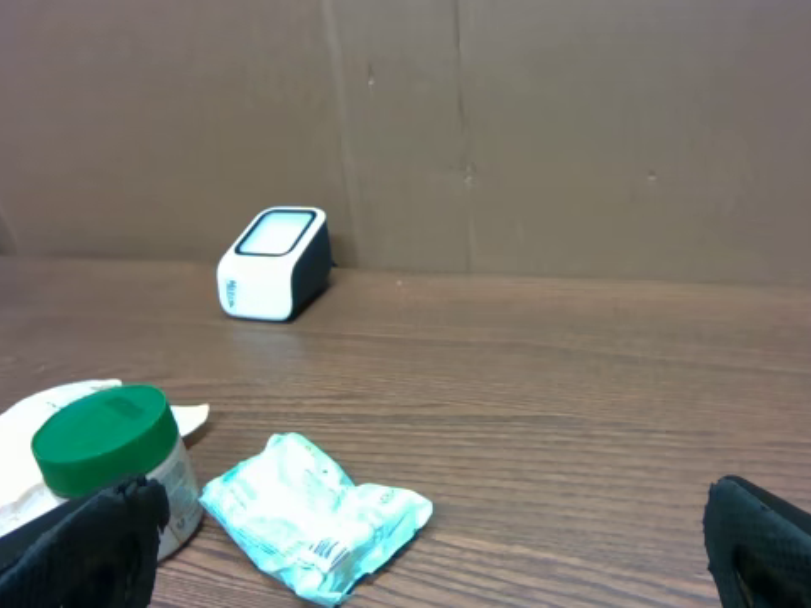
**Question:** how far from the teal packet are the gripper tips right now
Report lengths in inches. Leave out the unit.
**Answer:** 8.9

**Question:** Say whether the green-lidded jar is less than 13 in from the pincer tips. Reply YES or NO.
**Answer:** YES

